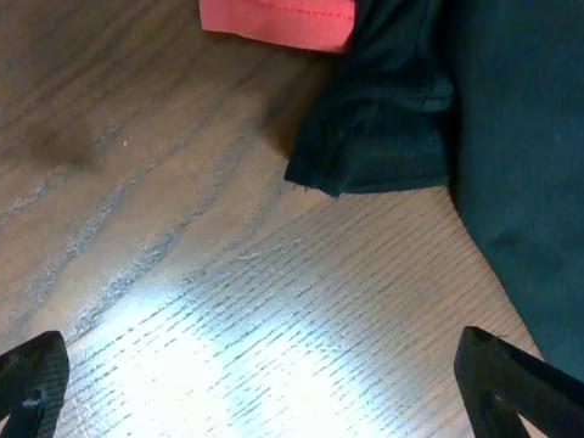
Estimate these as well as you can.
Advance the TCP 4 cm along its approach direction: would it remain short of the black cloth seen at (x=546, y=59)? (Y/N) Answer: Y
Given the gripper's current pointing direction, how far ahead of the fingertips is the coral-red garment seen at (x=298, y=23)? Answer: Along where the gripper points, the separation between its tips and the coral-red garment seen at (x=298, y=23) is 8.4 cm.
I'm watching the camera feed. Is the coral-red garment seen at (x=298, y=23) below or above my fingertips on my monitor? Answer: In the image, the coral-red garment seen at (x=298, y=23) is above the fingertips.
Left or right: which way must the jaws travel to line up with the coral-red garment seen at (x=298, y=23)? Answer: To grasp the coral-red garment seen at (x=298, y=23), the jaws have to slide right.
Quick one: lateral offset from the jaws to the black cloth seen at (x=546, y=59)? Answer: The lateral offset of the black cloth seen at (x=546, y=59) from the gripper fingertips is 10.6 cm right.
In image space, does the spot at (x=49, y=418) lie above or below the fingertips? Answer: The spot at (x=49, y=418) appears below the fingertips in the photo.
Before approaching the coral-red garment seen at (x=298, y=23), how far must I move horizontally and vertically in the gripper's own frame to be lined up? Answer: To line the gripper up with the coral-red garment seen at (x=298, y=23) in its own frame, it should move 1.4 cm right and 7.6 cm up.
